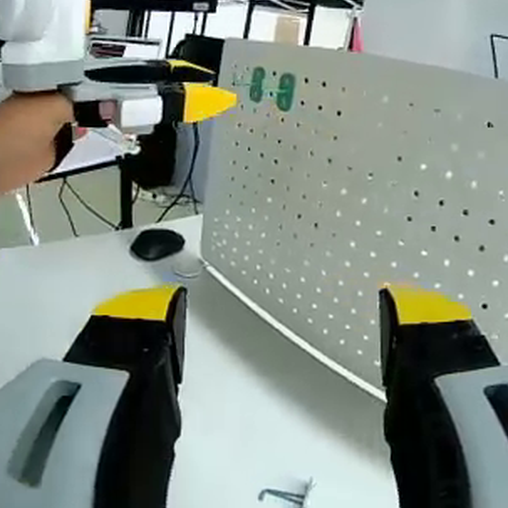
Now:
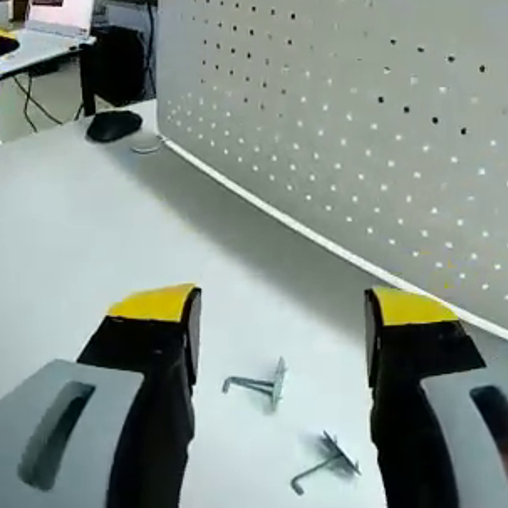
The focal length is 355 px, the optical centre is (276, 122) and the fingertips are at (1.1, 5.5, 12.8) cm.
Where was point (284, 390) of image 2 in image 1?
[311, 500]
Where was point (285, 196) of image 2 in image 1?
[312, 325]
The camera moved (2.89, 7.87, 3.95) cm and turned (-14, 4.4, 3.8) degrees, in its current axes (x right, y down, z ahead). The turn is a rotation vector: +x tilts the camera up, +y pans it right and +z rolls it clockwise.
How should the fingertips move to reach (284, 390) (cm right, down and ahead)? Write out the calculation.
In image 1: (311, 500)
Lens distortion: too large to triangulate
Depth ≈ 21.1 cm
Right of the camera ≈ 0.6 cm
Down from the camera ≈ 20.1 cm
From the fingertips = (right, down, depth) - fingertips = (0.6, 20.1, 21.1) - (1.1, 5.5, 12.8) = (-0.5, 14.6, 8.3) cm
Between the fingers? no
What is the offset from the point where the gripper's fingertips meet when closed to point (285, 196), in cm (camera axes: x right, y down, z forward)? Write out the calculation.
In image 1: (312, 325)
Lens distortion: too large to triangulate
Depth ≈ 39.2 cm
Right of the camera ≈ 1.0 cm
Down from the camera ≈ 8.4 cm
From the fingertips = (right, down, depth) - fingertips = (1.0, 8.4, 39.2) - (1.1, 5.5, 12.8) = (-0.1, 2.9, 26.4) cm
Between the fingers? no
